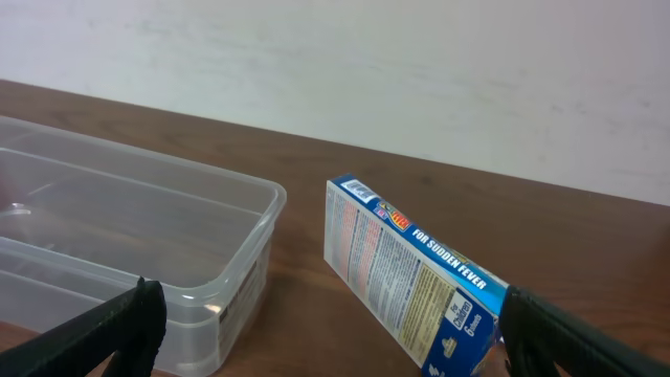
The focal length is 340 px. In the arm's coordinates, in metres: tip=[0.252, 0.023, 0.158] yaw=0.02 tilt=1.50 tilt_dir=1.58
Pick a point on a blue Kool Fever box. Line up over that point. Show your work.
Blue Kool Fever box: at (431, 294)
Spot straight below the gripper: below the picture
Offset right in the picture ≈ 0.077 m
Offset up in the picture ≈ 0.101 m
Picture right, in the arm's axes = (cos(yaw), sin(yaw)) = (cos(0.02), sin(0.02)) = (1.000, 0.020)
Picture up, in the arm's axes = (-sin(yaw), cos(yaw)) = (-0.020, 1.000)
Move = offset right × picture right + offset up × picture up = 0.077 × (1.000, 0.020) + 0.101 × (-0.020, 1.000) = (0.075, 0.103) m
Goal = tip + move = (0.252, 0.023) + (0.075, 0.103) = (0.327, 0.126) m
Length of the move = √(0.075² + 0.103²) = 0.127 m
Already lined up (within 0.02 m)? 0.127 ≥ 0.02, so no
